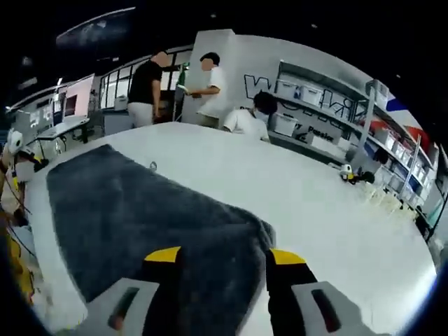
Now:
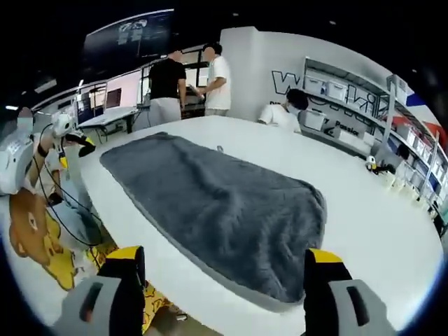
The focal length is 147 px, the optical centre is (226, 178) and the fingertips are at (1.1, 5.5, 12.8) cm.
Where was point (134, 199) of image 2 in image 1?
[56, 233]
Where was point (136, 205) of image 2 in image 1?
[57, 240]
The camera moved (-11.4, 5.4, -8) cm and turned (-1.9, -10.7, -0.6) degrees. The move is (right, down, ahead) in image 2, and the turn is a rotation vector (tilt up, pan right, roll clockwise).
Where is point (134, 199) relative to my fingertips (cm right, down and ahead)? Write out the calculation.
Same point in image 1: (56, 233)
Lens distortion: too large to triangulate
Depth by eye ≈ 25.9 cm
Right of the camera ≈ -19.0 cm
Down from the camera ≈ 4.3 cm
From the fingertips = (right, down, depth) - fingertips = (-19.0, 4.3, 25.9) - (1.1, 5.5, 12.8) = (-20.1, -1.2, 13.1) cm
Between the fingers? no
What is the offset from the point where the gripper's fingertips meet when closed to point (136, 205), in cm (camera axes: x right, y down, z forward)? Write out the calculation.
Same point in image 1: (57, 240)
Lens distortion: too large to triangulate
Depth by eye ≈ 25.0 cm
Right of the camera ≈ -17.9 cm
Down from the camera ≈ 5.4 cm
From the fingertips = (right, down, depth) - fingertips = (-17.9, 5.4, 25.0) - (1.1, 5.5, 12.8) = (-19.0, -0.1, 12.2) cm
Between the fingers? no
